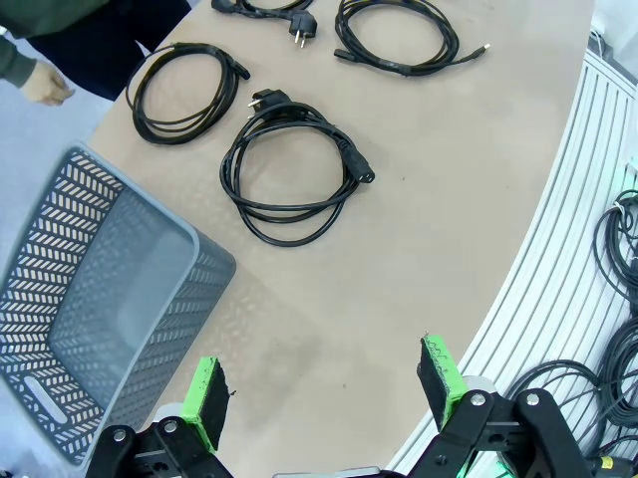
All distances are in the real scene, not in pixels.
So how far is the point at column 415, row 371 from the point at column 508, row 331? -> approx. 13.2 centimetres
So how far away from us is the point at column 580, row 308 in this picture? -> approx. 38.8 centimetres
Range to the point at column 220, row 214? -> approx. 42.0 centimetres
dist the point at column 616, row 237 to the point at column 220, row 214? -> approx. 55.3 centimetres
